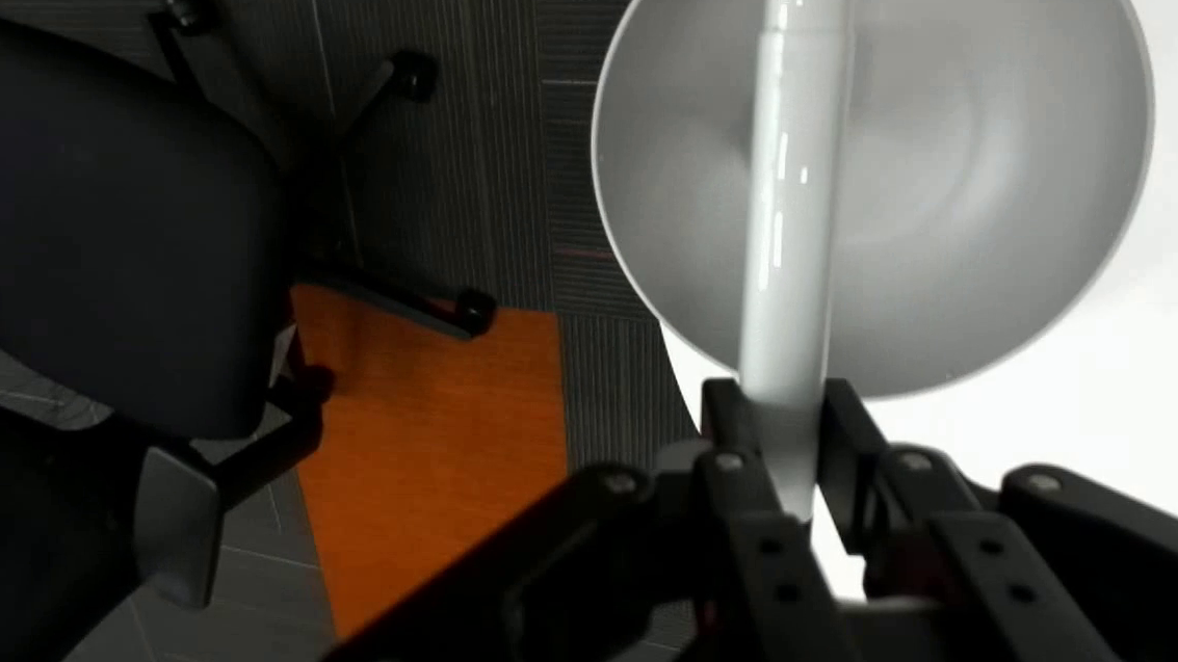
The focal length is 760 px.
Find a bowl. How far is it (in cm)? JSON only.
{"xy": [963, 303], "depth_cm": 27.7}
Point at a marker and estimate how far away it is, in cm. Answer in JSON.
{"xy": [791, 199], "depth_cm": 14.7}
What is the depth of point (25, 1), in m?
1.270
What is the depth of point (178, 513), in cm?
72.1
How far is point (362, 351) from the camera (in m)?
1.335
